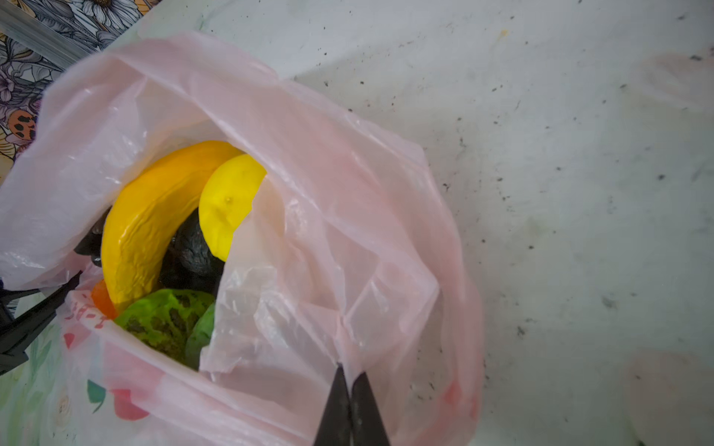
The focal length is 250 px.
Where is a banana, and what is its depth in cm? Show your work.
Pixel: (157, 200)
Opposite edges: (107, 290), (199, 143)
Size in the image = sqrt((199 - 107)^2 + (290 - 143)^2) = 173 px
Real size ≈ 10.3 cm
Distance = focal length * real size / size in the image = 250 * 10.3 / 173 = 14.9 cm
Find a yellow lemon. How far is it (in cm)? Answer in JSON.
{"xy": [229, 192], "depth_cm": 13.9}
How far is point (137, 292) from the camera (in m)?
0.162
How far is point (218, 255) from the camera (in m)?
0.143
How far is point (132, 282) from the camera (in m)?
0.158
